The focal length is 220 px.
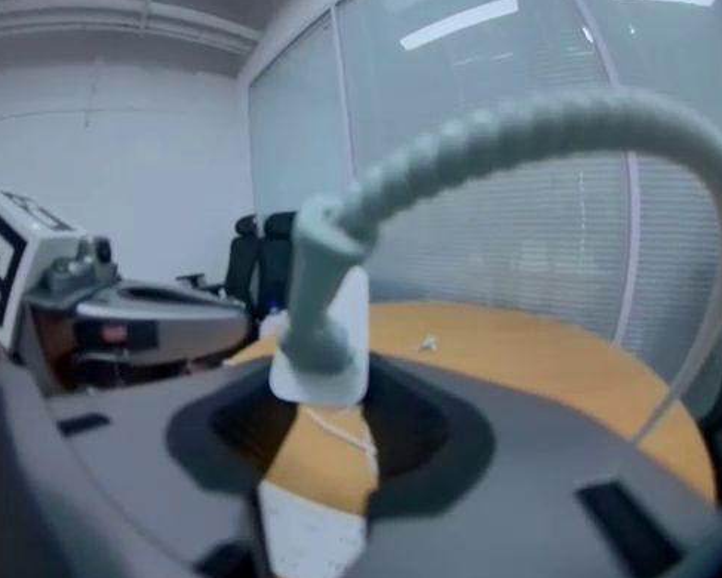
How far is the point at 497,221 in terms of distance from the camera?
0.692 meters

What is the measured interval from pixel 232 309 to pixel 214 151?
2056 millimetres

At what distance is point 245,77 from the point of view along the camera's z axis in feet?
4.093

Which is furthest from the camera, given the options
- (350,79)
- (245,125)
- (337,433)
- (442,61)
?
(245,125)

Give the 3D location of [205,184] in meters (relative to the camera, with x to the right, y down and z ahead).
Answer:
(-1.277, -0.830, 1.425)

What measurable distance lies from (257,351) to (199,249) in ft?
4.945

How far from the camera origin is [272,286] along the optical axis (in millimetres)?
1277

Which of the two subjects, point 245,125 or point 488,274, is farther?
point 245,125

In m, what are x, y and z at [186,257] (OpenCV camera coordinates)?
(-1.402, -0.211, 1.458)

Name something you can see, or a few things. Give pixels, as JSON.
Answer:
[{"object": "charger", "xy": [326, 328]}, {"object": "strip", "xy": [310, 532]}]

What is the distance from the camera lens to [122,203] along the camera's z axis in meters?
0.995

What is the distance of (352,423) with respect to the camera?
13.86 inches

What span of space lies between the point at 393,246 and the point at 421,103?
24.05 inches

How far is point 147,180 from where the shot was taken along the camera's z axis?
3.558 ft

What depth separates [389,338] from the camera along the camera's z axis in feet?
2.055

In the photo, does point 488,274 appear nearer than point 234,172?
Yes

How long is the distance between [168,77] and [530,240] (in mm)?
2631

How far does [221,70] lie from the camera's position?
1189mm
